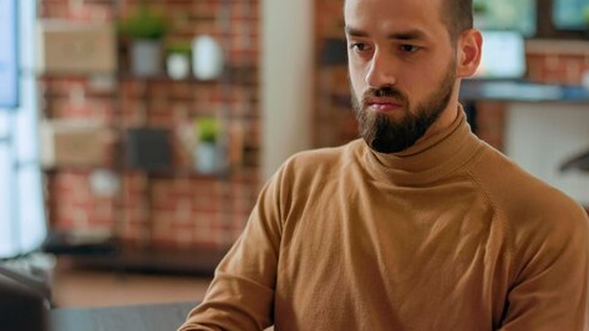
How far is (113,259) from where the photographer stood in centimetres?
475

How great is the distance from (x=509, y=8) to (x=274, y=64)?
161 cm

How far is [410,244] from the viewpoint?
1.35m

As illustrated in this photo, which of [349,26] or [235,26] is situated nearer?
[349,26]

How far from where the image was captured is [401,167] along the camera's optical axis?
1.39 m

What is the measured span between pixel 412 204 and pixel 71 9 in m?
3.85

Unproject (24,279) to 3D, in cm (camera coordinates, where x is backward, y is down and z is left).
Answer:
(-139, 16, 38)

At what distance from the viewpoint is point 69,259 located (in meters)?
4.99

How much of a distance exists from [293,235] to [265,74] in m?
3.27

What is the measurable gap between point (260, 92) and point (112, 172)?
82 centimetres

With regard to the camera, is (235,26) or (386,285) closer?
(386,285)

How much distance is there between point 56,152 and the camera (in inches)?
186

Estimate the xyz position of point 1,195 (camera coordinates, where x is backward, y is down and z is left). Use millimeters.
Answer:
(-4915, 152, 1457)

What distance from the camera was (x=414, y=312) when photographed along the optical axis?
132cm

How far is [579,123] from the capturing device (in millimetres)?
5407

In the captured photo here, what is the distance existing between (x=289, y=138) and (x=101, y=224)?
3.44 ft

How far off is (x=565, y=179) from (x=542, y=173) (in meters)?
0.14

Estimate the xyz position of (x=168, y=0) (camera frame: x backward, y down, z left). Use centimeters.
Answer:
(-481, -80, 61)

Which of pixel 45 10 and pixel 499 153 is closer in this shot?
pixel 499 153

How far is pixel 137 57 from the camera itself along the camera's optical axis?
465 cm

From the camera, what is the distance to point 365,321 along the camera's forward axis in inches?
53.1
